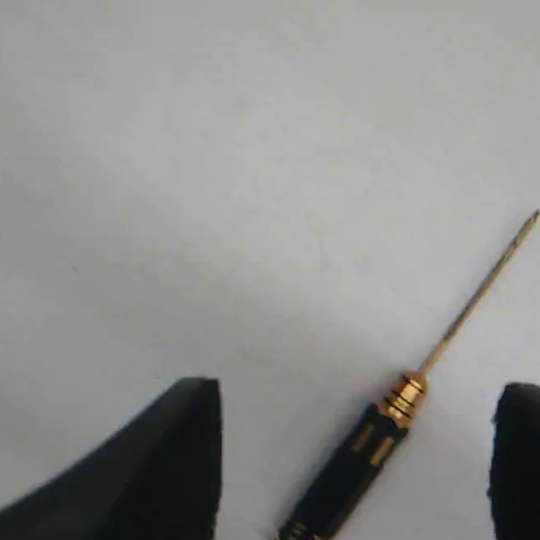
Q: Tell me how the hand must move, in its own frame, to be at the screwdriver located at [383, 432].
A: Right by 13 mm, then down by 91 mm, then forward by 136 mm.
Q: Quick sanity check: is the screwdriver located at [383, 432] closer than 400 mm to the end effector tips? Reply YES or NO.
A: YES.
